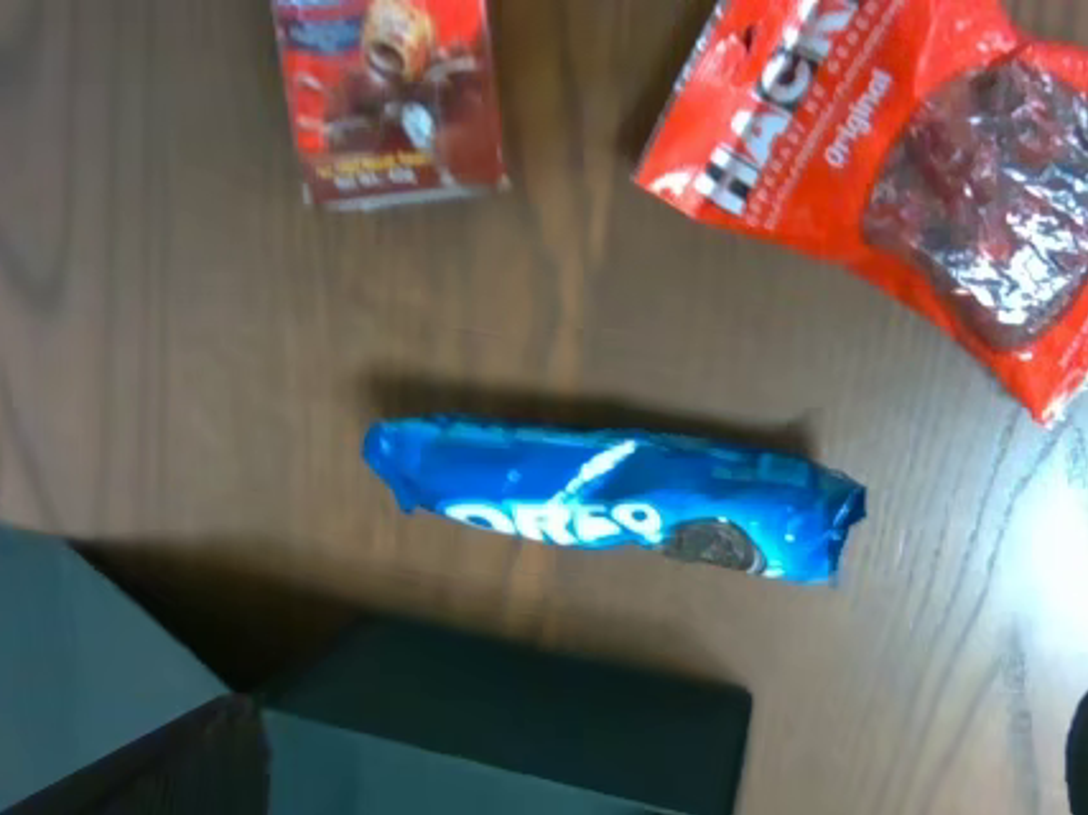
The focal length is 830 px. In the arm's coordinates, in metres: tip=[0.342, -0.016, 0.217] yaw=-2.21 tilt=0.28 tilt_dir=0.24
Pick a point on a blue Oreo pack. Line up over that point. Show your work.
Blue Oreo pack: at (735, 508)
Where the gripper would land: (793, 401)
Offset right in the image ~ -0.016 m
Offset up in the image ~ -0.031 m
Image right, in the arm's axes = (cos(yaw), sin(yaw)) = (cos(-2.21), sin(-2.21)) = (-0.597, -0.803)
Image up, in the arm's axes = (-sin(yaw), cos(yaw)) = (0.803, -0.597)
Move = offset right * image right + offset up * image up = -0.016 * (-0.597, -0.803) + (-0.031) * (0.803, -0.597) = (-0.015, 0.031) m
New position = tip + move = (0.342, -0.016) + (-0.015, 0.031) = (0.327, 0.015) m
Distance to move = sqrt((-0.015)**2 + 0.031**2) = 0.034 m
Lined up before the move (within 0.02 m)? 0.034 >= 0.02, so no
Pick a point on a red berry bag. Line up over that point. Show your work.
Red berry bag: at (974, 161)
Where the gripper would land: (793, 401)
Offset right in the image ~ 0.053 m
Offset up in the image ~ 0.082 m
Image right, in the arm's axes = (cos(yaw), sin(yaw)) = (cos(-2.21), sin(-2.21)) = (-0.597, -0.803)
Image up, in the arm's axes = (-sin(yaw), cos(yaw)) = (0.803, -0.597)
Move = offset right * image right + offset up * image up = 0.053 * (-0.597, -0.803) + 0.082 * (0.803, -0.597) = (0.034, -0.092) m
New position = tip + move = (0.342, -0.016) + (0.034, -0.092) = (0.376, -0.108) m
Distance to move = sqrt(0.034**2 + (-0.092)**2) = 0.098 m
Lined up before the move (within 0.02 m)? 0.098 >= 0.02, so no
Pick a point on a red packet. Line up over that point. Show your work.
Red packet: at (386, 59)
Where the gripper would land: (793, 401)
Offset right in the image ~ -0.132 m
Offset up in the image ~ 0.115 m
Image right, in the arm's axes = (cos(yaw), sin(yaw)) = (cos(-2.21), sin(-2.21)) = (-0.597, -0.803)
Image up, in the arm's axes = (-sin(yaw), cos(yaw)) = (0.803, -0.597)
Move = offset right * image right + offset up * image up = -0.132 * (-0.597, -0.803) + 0.115 * (0.803, -0.597) = (0.171, 0.037) m
New position = tip + move = (0.342, -0.016) + (0.171, 0.037) = (0.513, 0.021) m
Distance to move = sqrt(0.171**2 + 0.037**2) = 0.175 m
Lined up before the move (within 0.02 m)? 0.175 >= 0.02, so no
